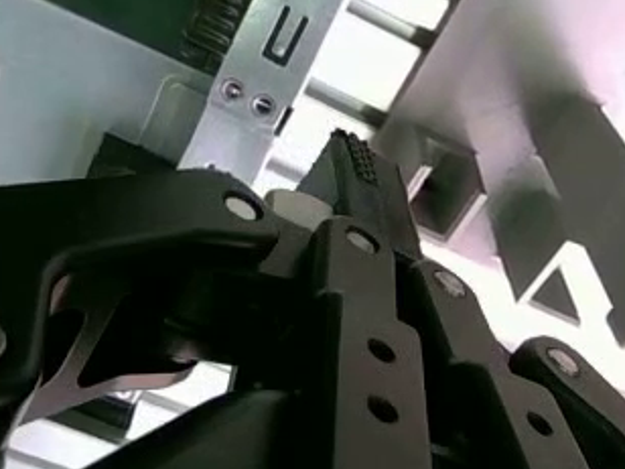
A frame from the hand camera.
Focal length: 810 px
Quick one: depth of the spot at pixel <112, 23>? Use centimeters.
Roughly 17.3 centimetres from the viewpoint.
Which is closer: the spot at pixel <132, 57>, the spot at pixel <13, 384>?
That's the spot at pixel <13, 384>.
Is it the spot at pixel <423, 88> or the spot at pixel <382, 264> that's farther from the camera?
The spot at pixel <423, 88> is the farther one.
